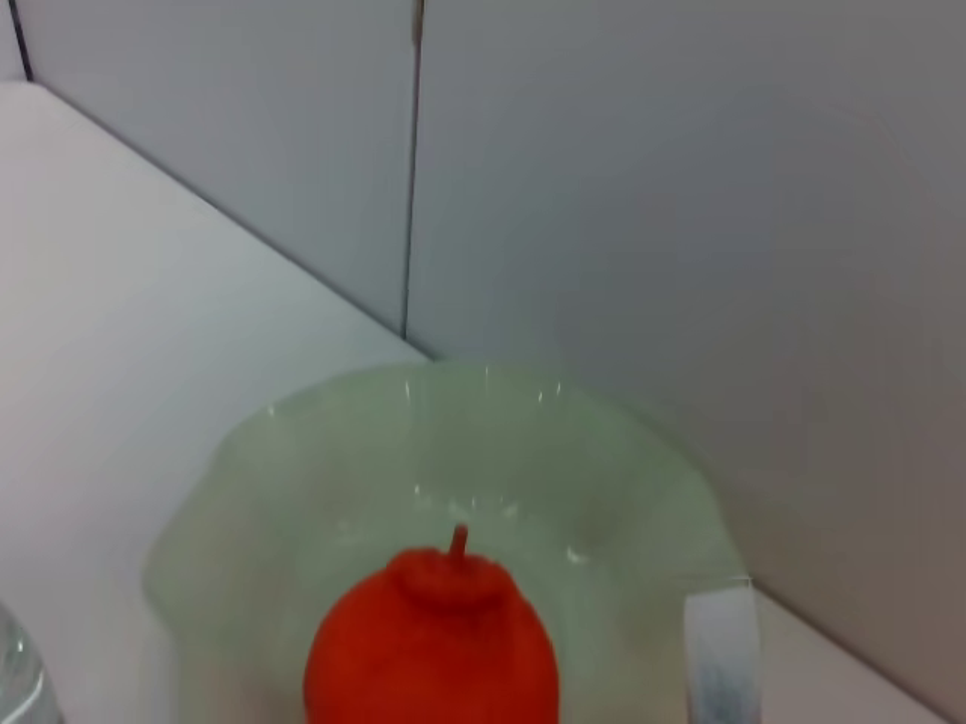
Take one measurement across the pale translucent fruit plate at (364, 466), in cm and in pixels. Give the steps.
Actual size ≈ 21.0 cm
Edges: (157, 543), (731, 543)
Size in the image = 731 - 157 = 574 px
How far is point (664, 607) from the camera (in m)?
0.355
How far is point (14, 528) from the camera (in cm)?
38.9
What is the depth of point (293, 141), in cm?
49.7
